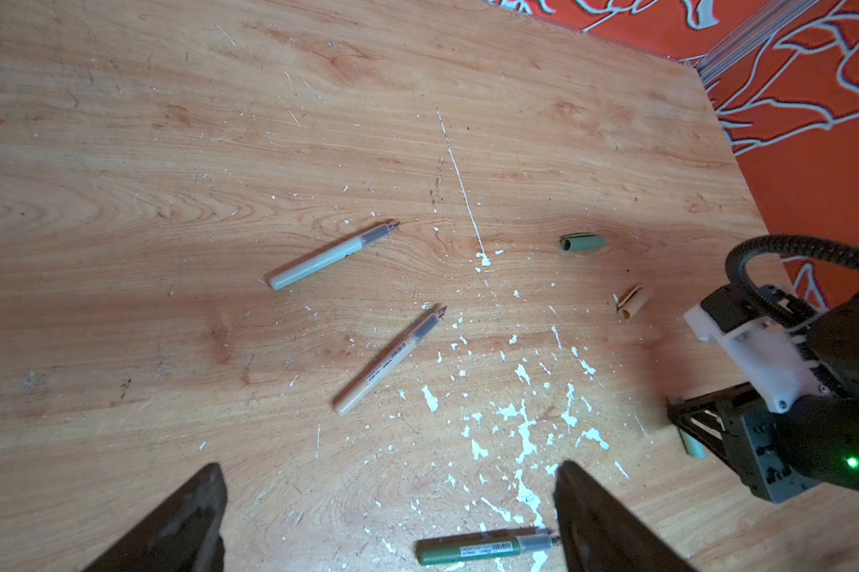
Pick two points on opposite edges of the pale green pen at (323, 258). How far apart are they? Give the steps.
True size ~ 12.6 cm
Endpoints: (270, 285), (399, 222)
Size in pixels = sqrt((399 - 270)**2 + (285 - 222)**2) = 144 px
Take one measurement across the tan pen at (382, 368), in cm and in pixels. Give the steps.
True size ~ 12.3 cm
Endpoints: (336, 412), (445, 308)
Size in pixels = sqrt((445 - 336)**2 + (412 - 308)**2) = 151 px
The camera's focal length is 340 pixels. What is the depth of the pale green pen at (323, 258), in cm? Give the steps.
Distance from the camera = focal length * true size / size in pixels = 340 * 12.6 / 144 = 29.8 cm
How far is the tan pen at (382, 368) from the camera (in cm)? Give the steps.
Distance from the camera = focal length * true size / size in pixels = 340 * 12.3 / 151 = 27.7 cm
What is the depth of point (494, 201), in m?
0.36
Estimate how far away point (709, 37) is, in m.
0.61
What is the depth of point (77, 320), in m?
0.22
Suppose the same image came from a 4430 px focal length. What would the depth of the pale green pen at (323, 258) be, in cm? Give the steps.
Distance from the camera = focal length * true size / size in pixels = 4430 * 12.6 / 144 = 387.6 cm
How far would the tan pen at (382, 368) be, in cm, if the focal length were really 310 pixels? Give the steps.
Distance from the camera = focal length * true size / size in pixels = 310 * 12.3 / 151 = 25.3 cm
